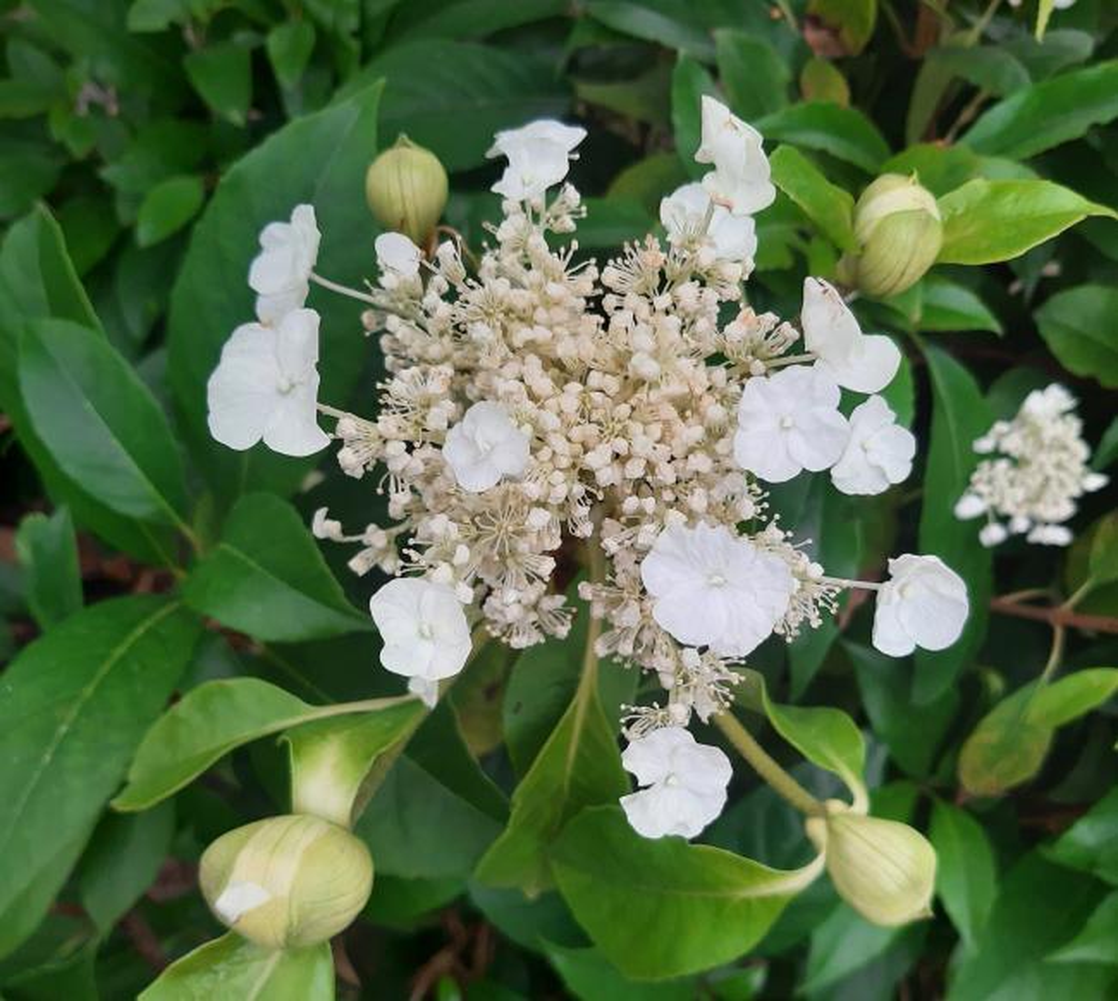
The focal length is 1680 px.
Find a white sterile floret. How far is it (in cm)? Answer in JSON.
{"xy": [716, 589], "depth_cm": 27.0}
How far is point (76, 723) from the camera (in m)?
0.328
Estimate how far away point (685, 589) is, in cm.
27.0
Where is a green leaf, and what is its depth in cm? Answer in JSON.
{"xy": [229, 251], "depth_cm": 36.4}
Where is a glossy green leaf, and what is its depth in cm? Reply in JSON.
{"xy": [664, 896], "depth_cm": 32.7}
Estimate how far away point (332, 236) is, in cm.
36.1
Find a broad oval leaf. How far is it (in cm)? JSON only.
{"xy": [270, 578], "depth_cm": 33.1}
